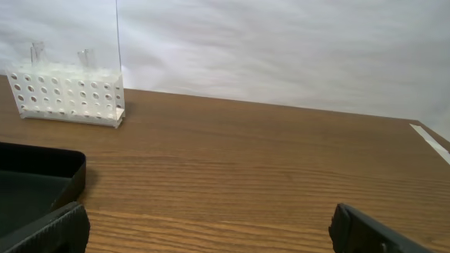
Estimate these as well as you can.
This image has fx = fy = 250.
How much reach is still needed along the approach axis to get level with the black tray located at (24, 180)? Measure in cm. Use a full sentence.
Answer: The gripper's remaining advance to be level with the black tray located at (24, 180) is 18.9 cm.
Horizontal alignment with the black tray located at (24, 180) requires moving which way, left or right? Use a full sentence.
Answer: With the gripper as reference, the black tray located at (24, 180) sits to the left.
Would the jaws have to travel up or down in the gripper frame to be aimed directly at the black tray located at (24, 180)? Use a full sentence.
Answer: In the end effector's frame, pointing straight at the black tray located at (24, 180) requires the gripper to move down.
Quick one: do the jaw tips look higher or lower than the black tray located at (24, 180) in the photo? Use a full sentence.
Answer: The jaw tips are lower in the photo.
